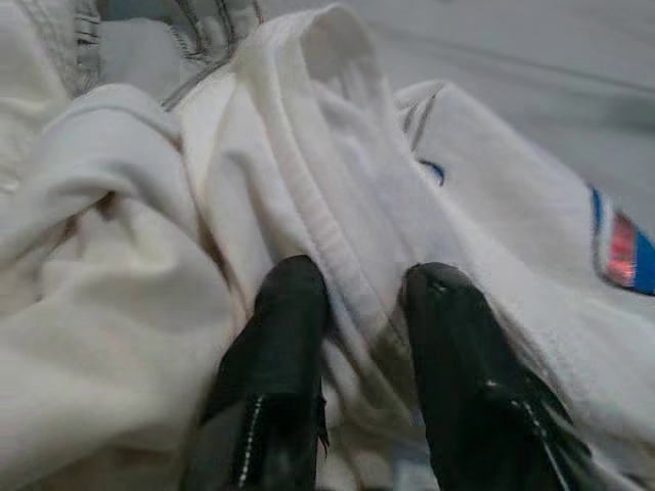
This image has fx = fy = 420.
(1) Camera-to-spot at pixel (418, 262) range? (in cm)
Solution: 10.3
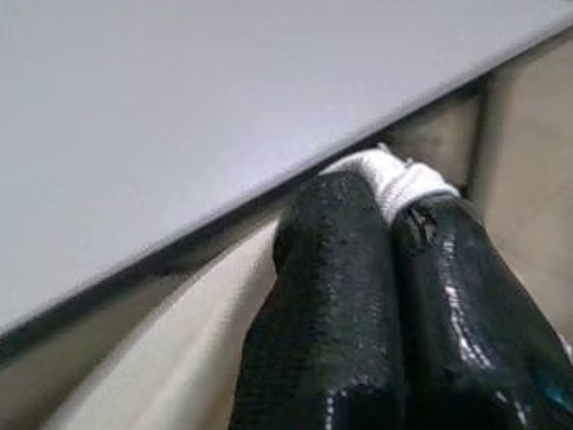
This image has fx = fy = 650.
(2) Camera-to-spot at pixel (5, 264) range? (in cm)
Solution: 31.0
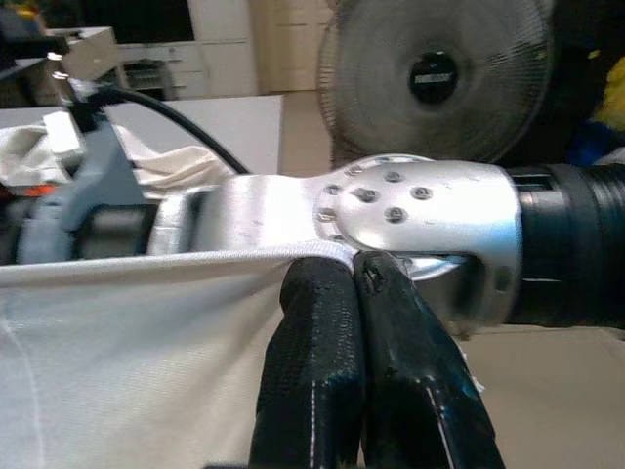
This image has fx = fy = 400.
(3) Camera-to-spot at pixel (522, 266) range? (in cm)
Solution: 12.8
